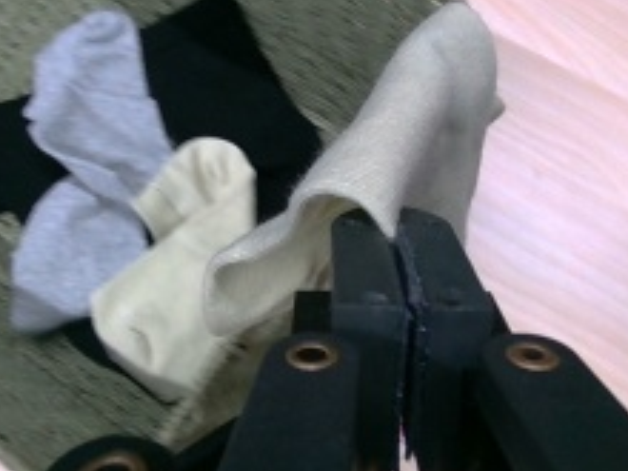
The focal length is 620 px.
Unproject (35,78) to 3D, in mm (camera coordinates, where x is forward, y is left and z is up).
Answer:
(400, 179, 101)

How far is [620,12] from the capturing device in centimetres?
37.1

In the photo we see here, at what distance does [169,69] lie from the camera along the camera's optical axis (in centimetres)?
38.3

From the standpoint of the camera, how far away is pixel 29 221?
353 millimetres

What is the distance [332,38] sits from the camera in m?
0.353

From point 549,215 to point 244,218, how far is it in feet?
0.570

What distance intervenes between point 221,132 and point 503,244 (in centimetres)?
17.7

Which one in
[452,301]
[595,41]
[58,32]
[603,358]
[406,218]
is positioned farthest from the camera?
[58,32]

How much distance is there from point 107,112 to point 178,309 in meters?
0.128

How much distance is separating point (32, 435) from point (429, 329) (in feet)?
0.808

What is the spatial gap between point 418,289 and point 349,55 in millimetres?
298

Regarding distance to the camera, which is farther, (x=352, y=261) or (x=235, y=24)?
(x=235, y=24)

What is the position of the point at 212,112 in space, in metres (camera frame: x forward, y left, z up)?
(0.372, 0.060, 0.074)

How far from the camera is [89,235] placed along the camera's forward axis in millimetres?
347

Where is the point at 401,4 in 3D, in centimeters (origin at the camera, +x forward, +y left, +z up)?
(28.1, -4.0, 10.6)

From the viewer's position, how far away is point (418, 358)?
81mm

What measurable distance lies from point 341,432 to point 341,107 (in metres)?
0.326

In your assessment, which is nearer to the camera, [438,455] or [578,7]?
[438,455]

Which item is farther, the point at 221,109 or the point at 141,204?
the point at 221,109

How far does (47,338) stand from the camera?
36.3 cm

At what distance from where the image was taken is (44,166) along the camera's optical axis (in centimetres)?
37.1

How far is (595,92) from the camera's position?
1.190 feet

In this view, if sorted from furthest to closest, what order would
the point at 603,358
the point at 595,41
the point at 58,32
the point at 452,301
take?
the point at 58,32
the point at 595,41
the point at 603,358
the point at 452,301
